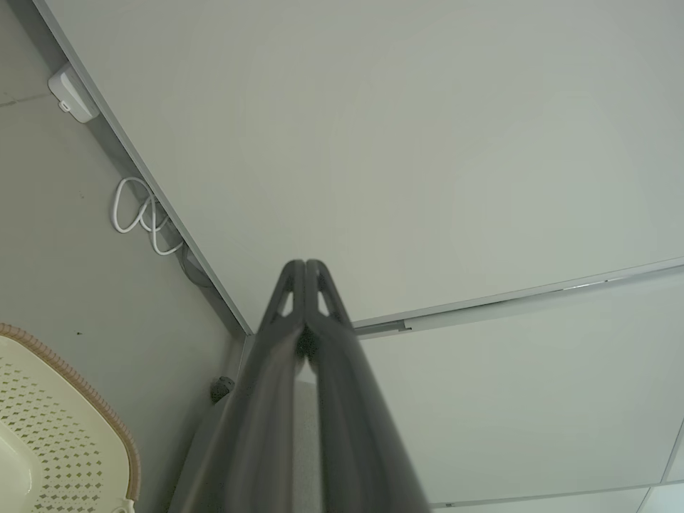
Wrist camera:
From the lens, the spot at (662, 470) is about 129 centimeters away.
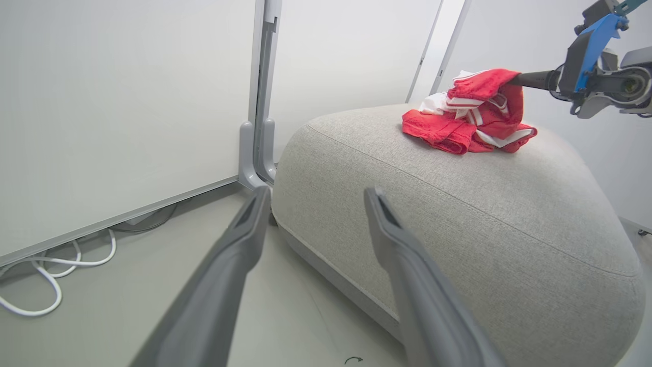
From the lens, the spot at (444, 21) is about 120 centimeters away.
